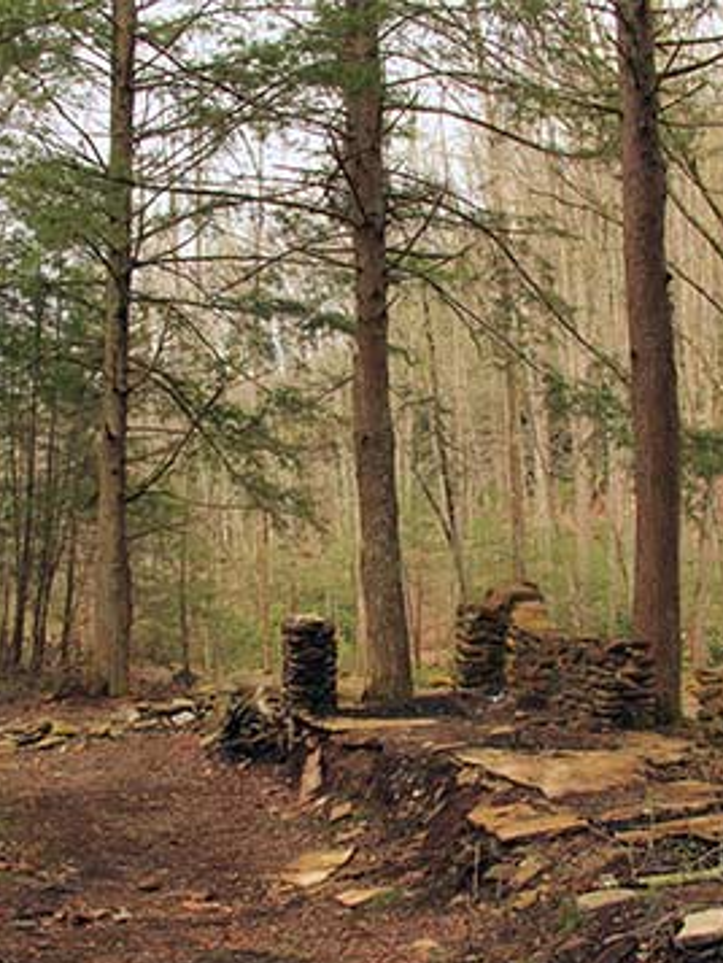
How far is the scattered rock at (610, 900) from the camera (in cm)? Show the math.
Endpoints: (576, 905), (636, 891)
True span ≈ 27.1 cm
Span in the image = √((636 − 576)² + (905 − 891)²) = 62 px
Focal length ≈ 1040 px
Distance = focal length × true span / span in the image = 1040 × 27.1 / 62 = 454.6 cm
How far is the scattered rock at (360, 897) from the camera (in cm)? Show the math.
Endpoints: (336, 902), (392, 886)
True span ≈ 34.1 cm
Span in the image = √((392 − 336)² + (902 − 886)²) = 58 px
Distance = focal length × true span / span in the image = 1040 × 34.1 / 58 = 611.4 cm
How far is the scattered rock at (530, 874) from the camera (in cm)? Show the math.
Endpoints: (508, 887), (544, 858)
True span ≈ 23.7 cm
Span in the image = √((544 − 508)² + (887 − 858)²) = 46 px
Distance = focal length × true span / span in the image = 1040 × 23.7 / 46 = 535.8 cm
